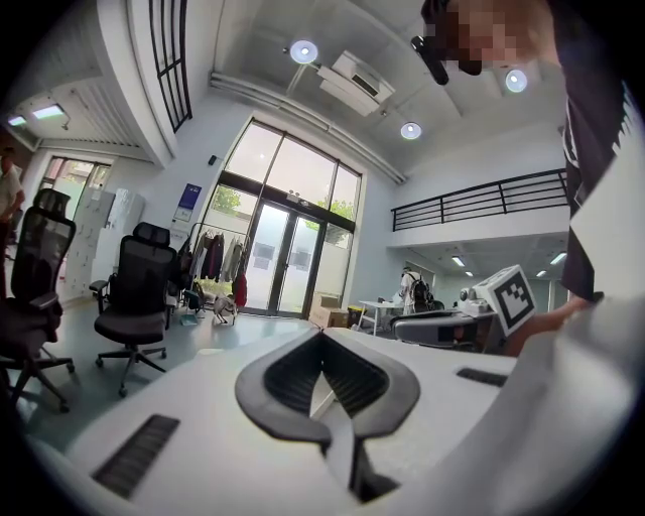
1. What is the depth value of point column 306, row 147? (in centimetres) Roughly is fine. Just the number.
355
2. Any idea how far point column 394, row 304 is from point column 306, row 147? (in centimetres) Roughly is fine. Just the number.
448
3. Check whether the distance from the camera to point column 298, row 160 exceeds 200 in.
No
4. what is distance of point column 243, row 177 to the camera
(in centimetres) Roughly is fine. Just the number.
271
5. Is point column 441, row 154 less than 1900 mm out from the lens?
No
